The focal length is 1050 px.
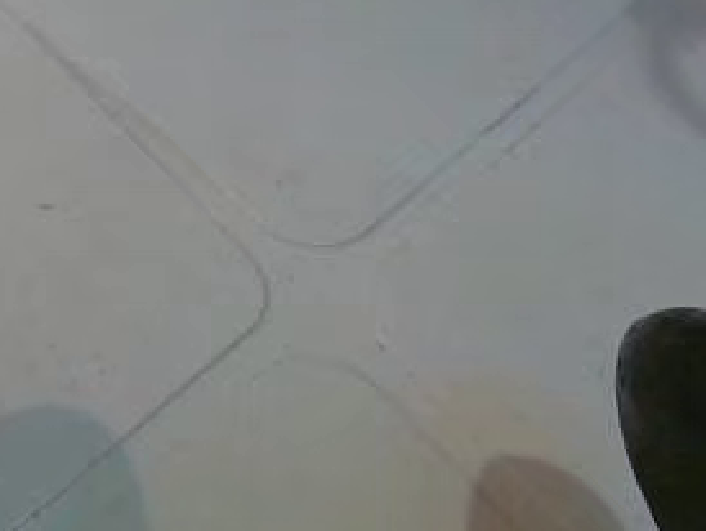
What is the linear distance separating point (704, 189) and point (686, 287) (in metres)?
0.025

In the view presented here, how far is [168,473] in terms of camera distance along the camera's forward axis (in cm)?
12.5

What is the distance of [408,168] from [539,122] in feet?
0.095

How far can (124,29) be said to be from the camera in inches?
7.14

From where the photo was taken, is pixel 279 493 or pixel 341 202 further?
pixel 341 202

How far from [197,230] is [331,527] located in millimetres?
50

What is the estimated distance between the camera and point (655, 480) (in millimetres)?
100

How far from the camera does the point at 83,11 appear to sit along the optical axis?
183 millimetres

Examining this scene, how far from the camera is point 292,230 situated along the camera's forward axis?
0.157 metres

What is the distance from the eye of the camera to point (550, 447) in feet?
0.454

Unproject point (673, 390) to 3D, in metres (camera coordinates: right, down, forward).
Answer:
(0.028, 0.011, 0.098)

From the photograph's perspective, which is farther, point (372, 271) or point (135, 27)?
point (135, 27)

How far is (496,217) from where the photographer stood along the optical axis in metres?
0.167

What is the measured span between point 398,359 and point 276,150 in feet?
0.141

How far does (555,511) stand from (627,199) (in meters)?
0.064

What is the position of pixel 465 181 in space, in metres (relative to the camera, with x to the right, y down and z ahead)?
(0.018, -0.013, 0.171)

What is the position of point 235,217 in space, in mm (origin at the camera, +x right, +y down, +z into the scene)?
(-18, -7, 156)

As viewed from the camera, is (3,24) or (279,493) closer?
(279,493)

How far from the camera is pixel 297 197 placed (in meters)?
0.162

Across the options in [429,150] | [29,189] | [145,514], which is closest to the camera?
[145,514]

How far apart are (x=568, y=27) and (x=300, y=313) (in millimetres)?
93

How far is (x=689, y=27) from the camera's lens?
0.706 feet

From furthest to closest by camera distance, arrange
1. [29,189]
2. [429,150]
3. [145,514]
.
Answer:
[429,150], [29,189], [145,514]
